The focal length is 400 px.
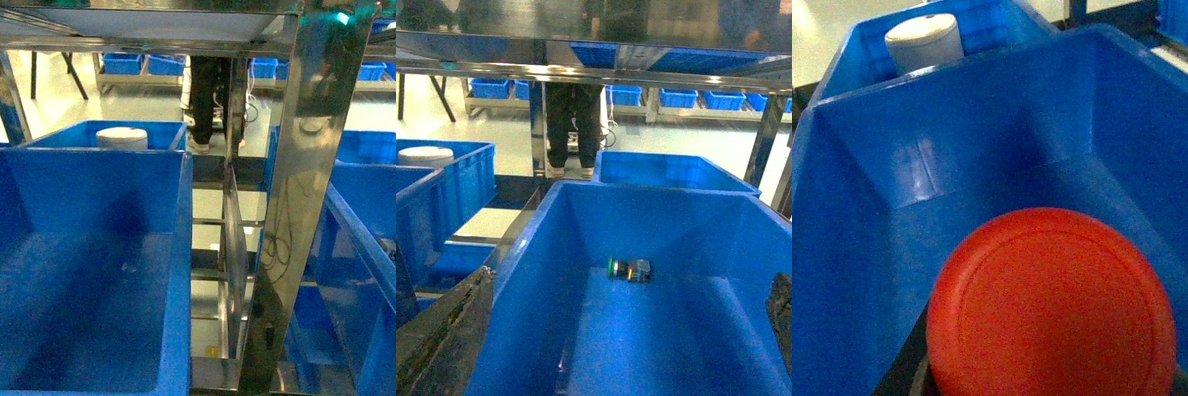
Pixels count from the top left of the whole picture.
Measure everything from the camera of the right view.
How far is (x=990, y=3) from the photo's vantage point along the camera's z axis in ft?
2.661

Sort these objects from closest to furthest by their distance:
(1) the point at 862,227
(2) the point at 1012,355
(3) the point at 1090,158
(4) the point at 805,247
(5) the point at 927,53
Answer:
(2) the point at 1012,355 < (4) the point at 805,247 < (1) the point at 862,227 < (3) the point at 1090,158 < (5) the point at 927,53

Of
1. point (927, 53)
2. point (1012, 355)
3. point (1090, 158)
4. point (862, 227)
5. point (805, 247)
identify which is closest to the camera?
point (1012, 355)

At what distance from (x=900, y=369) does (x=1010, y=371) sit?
0.062 ft

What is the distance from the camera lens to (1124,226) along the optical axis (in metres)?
0.444

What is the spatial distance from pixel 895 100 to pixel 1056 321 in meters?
0.423

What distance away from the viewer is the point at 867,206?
47.8 cm

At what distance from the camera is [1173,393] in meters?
0.062

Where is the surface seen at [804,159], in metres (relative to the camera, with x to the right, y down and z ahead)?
(-0.169, -0.035, 0.353)

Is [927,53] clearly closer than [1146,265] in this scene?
No

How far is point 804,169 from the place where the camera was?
1.134 ft

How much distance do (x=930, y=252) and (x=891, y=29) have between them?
0.551 meters

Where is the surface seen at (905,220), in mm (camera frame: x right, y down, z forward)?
(-111, 30, 516)

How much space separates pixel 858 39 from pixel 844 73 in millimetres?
194

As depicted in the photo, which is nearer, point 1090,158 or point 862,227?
point 862,227

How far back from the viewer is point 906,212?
52.4cm

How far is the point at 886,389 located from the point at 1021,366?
2.2 centimetres

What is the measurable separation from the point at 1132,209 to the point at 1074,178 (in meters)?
0.087

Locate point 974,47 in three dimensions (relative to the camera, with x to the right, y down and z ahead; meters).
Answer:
(-0.035, -0.324, 0.847)

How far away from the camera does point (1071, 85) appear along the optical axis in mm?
474

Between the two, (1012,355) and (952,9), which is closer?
(1012,355)

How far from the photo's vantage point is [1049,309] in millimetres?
62

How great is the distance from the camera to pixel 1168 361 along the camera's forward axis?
2.41 inches
